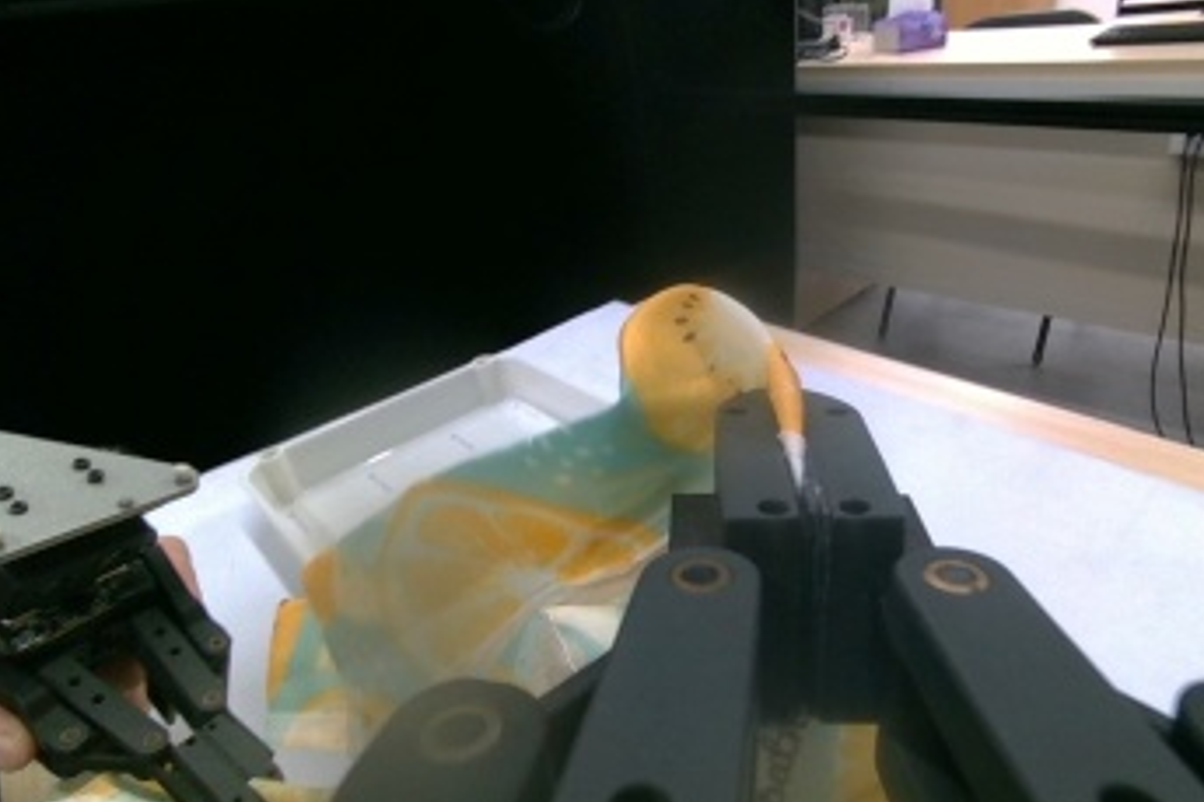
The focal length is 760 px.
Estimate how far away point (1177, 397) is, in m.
1.630
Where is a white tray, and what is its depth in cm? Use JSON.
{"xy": [330, 478], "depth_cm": 52.7}
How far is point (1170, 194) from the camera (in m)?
1.289
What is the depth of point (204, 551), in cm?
47.6
